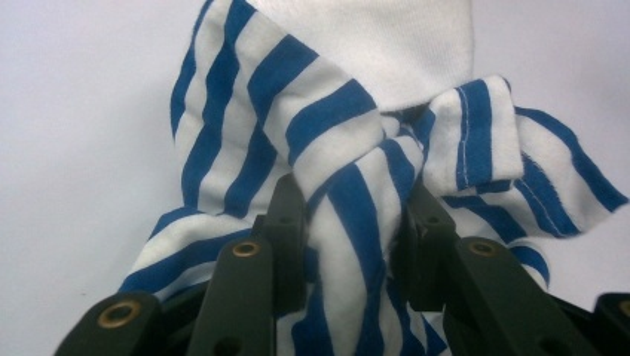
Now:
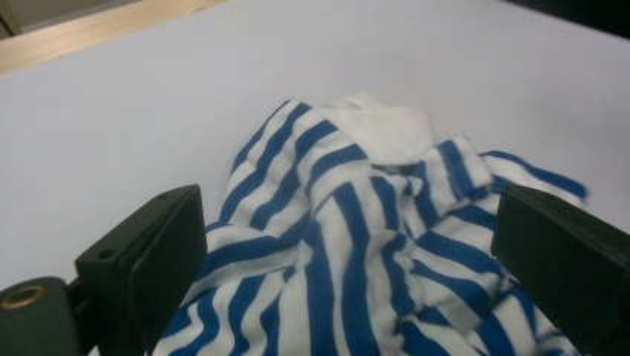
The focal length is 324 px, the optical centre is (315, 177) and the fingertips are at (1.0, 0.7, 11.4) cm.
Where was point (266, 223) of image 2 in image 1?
[247, 207]
